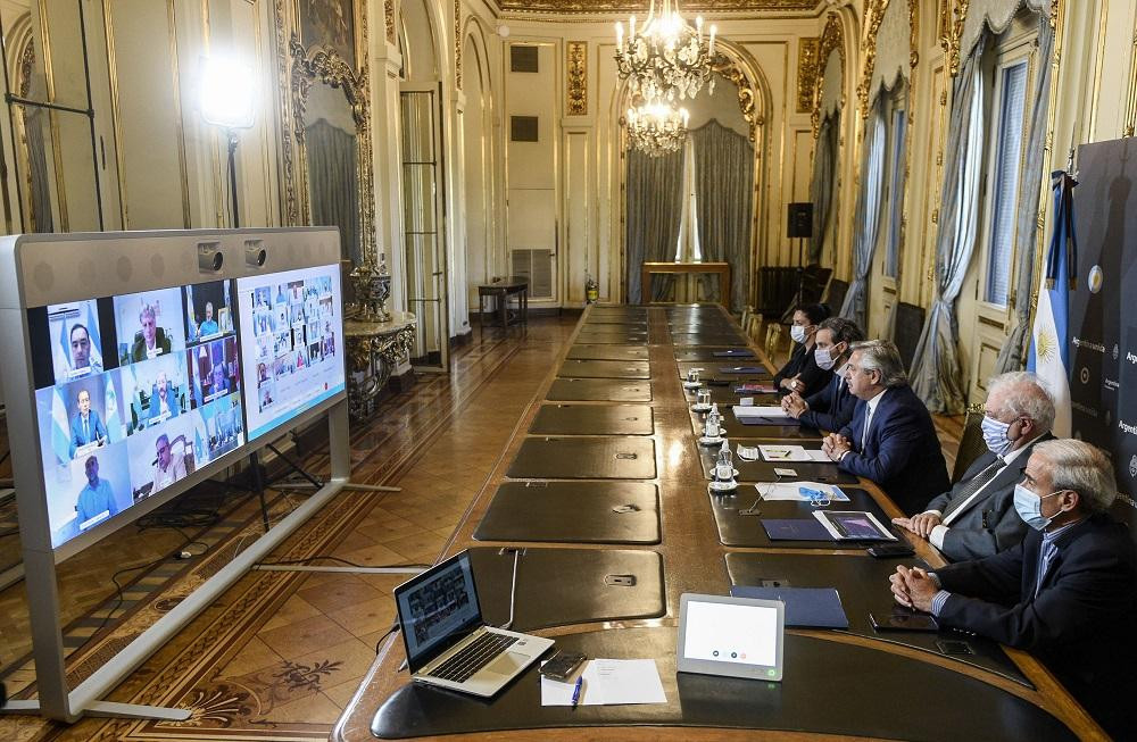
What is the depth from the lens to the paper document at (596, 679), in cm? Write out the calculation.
Edges: (541, 683), (661, 680)
Actual size across the line of sight ≈ 24.8 cm
Apparent size = √((661 - 541)² + (683 - 680)²) = 120 px
Focal length ≈ 860 px
Distance from the camera = focal length · actual size / apparent size = 860 · 24.8 / 120 = 177.7 cm
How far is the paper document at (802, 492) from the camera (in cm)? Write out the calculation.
Edges: (756, 490), (845, 493)
Actual size across the line of sight ≈ 30.7 cm
Apparent size = √((845 - 756)² + (493 - 490)²) = 89 px
Distance from the camera = focal length · actual size / apparent size = 860 · 30.7 / 89 = 296.7 cm
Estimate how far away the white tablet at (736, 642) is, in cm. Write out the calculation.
Edges: (677, 638), (784, 637)
Actual size across the line of sight ≈ 22.6 cm
Apparent size = √((784 - 677)² + (638 - 637)²) = 107 px
Distance from the camera = focal length · actual size / apparent size = 860 · 22.6 / 107 = 181.6 cm
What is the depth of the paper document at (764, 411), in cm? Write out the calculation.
Edges: (733, 411), (786, 412)
Actual size across the line of sight ≈ 26.2 cm
Apparent size = √((786 - 733)² + (412 - 411)²) = 53 px
Distance from the camera = focal length · actual size / apparent size = 860 · 26.2 / 53 = 425.1 cm
